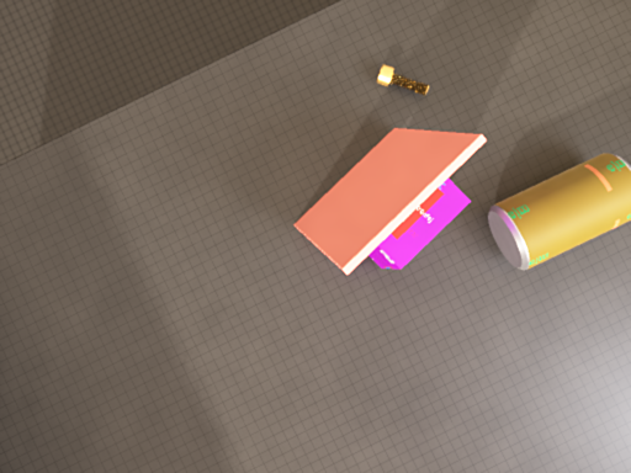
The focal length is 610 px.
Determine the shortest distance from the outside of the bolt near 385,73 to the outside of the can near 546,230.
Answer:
13 cm.
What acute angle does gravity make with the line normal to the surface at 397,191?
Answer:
71°.
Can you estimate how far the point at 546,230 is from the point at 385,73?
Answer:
21 cm.
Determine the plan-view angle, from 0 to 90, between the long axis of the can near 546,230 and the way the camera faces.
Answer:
69°.
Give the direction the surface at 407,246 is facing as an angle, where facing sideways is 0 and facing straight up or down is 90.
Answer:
90°.
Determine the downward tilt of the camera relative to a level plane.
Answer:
87°.
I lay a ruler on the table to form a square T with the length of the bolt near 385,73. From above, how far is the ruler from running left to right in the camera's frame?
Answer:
66°.
